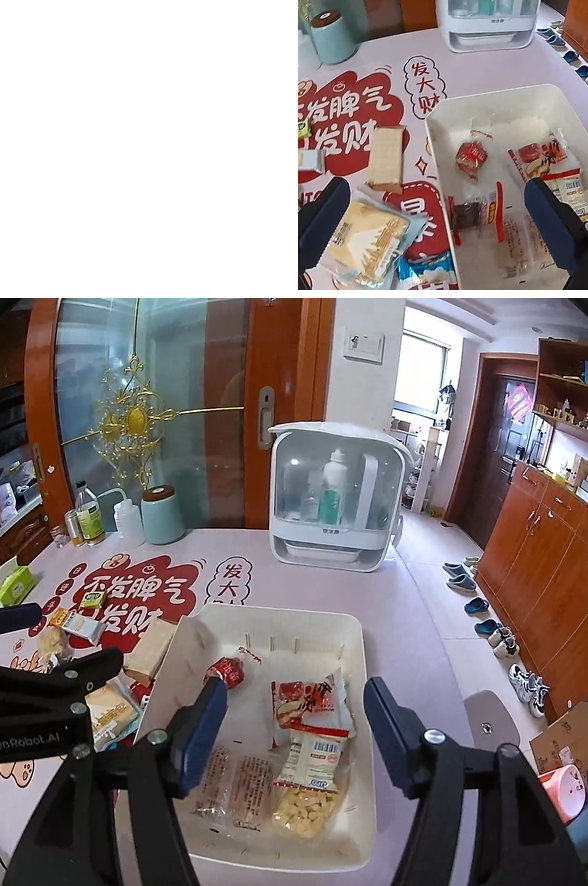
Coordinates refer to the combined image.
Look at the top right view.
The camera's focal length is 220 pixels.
Any idea how wide the small red pack located at <472, 155> is? -> 0.047m.
